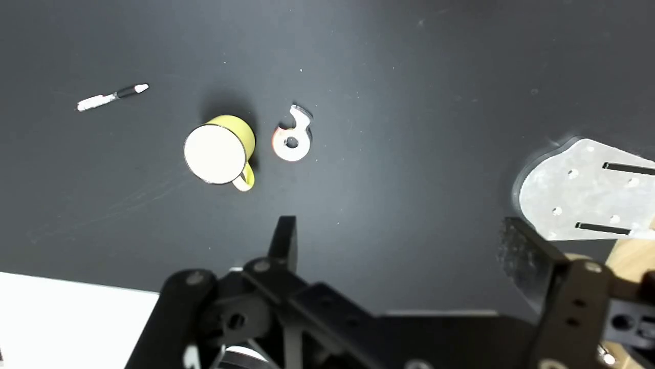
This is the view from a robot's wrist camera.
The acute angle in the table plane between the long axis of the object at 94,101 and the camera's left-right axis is 16°.
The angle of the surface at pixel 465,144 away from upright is 90°.
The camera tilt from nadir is 24°.
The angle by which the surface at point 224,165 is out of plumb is 89°.
